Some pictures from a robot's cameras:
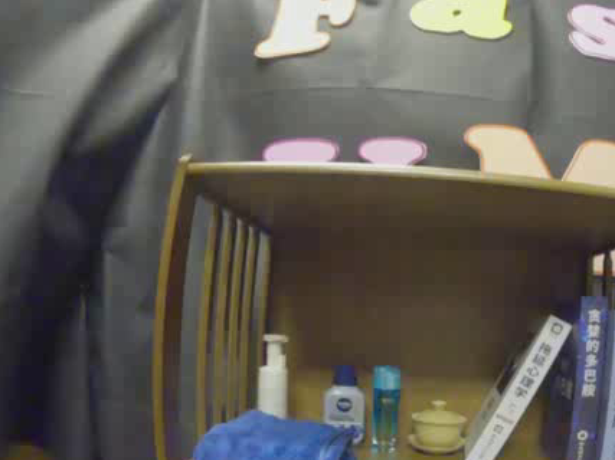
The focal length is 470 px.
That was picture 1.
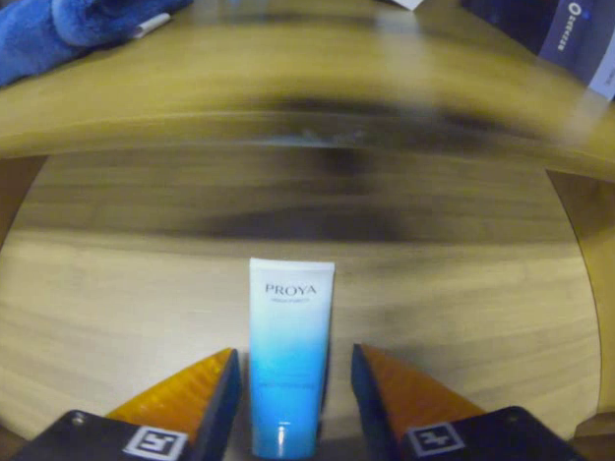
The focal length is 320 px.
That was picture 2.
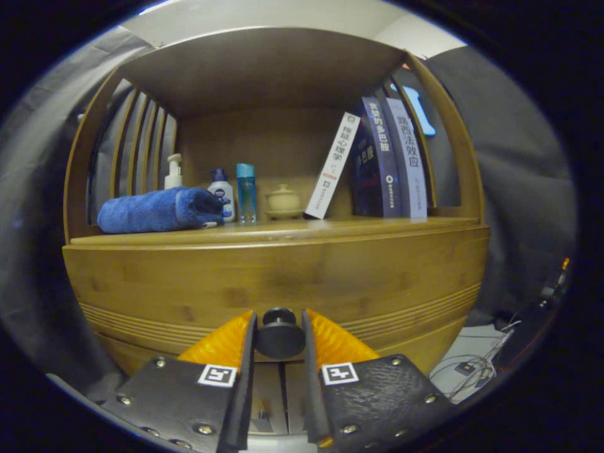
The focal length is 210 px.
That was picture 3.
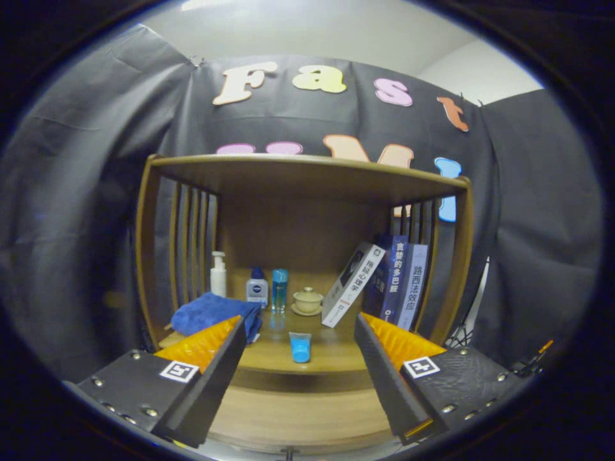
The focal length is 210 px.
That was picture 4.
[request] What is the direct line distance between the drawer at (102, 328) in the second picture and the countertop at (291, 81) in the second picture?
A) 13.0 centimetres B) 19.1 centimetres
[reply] B)
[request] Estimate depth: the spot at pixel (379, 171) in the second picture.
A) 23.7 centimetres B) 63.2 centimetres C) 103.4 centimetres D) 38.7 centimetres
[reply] A)
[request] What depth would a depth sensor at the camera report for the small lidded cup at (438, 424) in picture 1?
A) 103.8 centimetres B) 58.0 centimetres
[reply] B)
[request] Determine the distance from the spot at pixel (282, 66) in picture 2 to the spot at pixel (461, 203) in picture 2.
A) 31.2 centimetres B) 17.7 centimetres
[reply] B)
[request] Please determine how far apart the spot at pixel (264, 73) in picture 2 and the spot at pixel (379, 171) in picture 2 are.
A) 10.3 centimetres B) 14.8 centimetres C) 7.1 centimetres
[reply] B)
